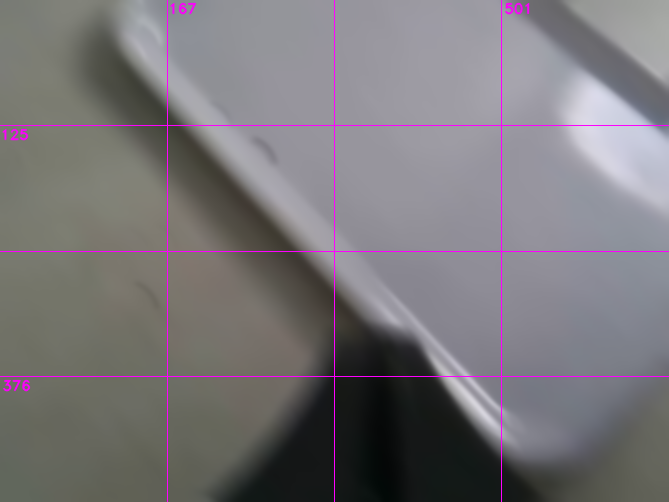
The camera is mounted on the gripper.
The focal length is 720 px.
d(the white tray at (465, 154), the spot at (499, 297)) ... 67mm
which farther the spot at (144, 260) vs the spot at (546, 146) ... the spot at (546, 146)
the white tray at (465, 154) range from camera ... 311mm
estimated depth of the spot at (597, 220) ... 305mm
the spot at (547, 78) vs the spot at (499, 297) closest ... the spot at (499, 297)
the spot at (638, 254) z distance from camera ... 300mm
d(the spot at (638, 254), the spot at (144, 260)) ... 200mm
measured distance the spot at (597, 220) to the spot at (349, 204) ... 107mm
